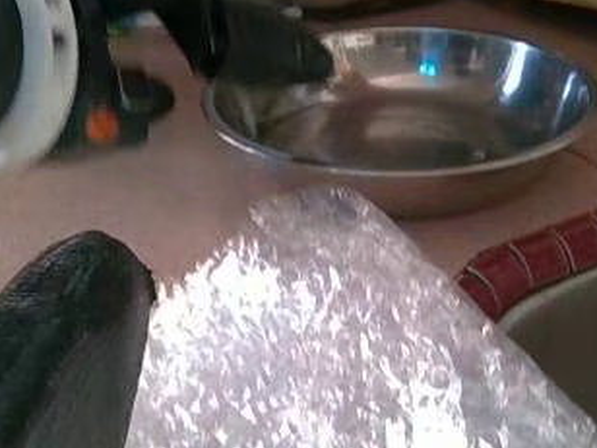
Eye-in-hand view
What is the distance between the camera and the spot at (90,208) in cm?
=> 32.5
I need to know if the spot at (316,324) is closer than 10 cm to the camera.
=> No
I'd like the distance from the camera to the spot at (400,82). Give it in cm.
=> 37.6
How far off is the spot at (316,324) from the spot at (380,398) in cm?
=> 3.4
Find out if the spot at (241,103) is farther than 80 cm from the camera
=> No
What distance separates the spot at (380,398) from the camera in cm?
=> 17.2
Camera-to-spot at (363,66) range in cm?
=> 37.7
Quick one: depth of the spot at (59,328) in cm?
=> 7.6
